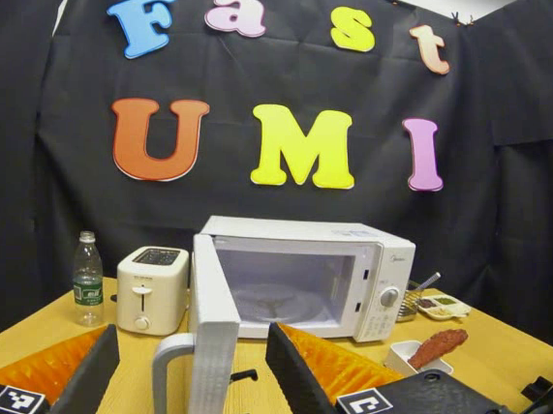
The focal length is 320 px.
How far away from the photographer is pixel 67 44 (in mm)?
711

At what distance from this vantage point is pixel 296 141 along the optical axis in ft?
3.08

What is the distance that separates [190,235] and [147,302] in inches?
15.97

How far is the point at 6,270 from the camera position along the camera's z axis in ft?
2.01

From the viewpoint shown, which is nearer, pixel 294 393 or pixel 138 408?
pixel 294 393

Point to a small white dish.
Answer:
(406, 356)

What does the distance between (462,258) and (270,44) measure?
1105 millimetres

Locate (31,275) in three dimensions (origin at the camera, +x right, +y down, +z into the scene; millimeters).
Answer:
(-725, 254, 702)

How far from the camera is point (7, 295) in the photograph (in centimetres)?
61.1

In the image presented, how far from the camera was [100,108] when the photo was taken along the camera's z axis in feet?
2.58

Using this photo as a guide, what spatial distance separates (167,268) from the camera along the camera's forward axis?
0.53 metres

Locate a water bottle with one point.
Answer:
(87, 279)

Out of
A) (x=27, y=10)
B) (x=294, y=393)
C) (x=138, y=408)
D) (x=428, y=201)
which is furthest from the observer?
(x=428, y=201)

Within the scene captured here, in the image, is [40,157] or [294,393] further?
[40,157]

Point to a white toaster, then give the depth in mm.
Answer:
(152,288), 491 mm

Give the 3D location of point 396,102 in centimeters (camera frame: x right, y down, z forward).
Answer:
(43.8, -39.7, 96.9)

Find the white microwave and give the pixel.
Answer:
(309, 277)

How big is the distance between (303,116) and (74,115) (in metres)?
0.72

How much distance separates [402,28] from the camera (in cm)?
97.4

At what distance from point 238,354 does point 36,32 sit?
1.14 metres

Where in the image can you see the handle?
(166,383)

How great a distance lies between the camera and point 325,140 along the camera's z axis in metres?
0.95
